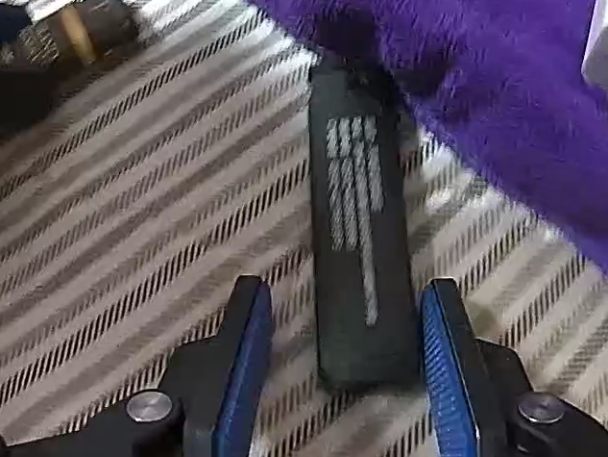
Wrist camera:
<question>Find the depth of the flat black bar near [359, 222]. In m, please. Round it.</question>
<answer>Approximately 0.13 m.</answer>
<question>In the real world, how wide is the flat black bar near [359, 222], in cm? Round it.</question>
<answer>Probably around 2 cm.</answer>
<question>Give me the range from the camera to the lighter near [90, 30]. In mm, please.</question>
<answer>Close to 154 mm.</answer>
